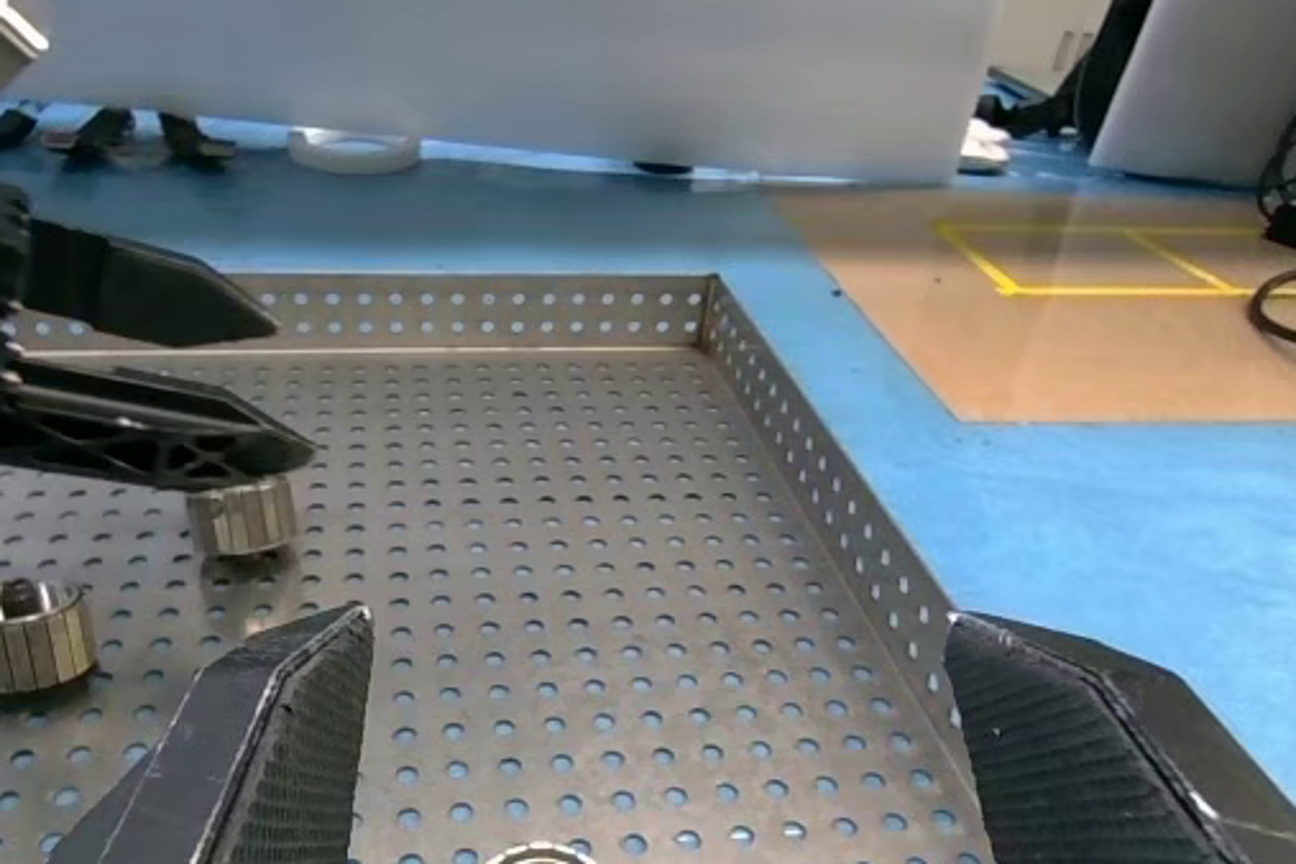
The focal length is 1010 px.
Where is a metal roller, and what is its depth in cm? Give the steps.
Position in the image: (26, 627)
Edges: (13, 582), (35, 692)
Span in pixels = sqrt((35 - 13)^2 + (692 - 582)^2) = 112 px
Actual span ≈ 3.2 cm
Depth = focal length * actual span / span in pixels = 1010 * 3.2 / 112 = 28.9 cm
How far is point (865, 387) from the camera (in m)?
0.483
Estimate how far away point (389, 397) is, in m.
0.449
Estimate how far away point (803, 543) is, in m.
0.374
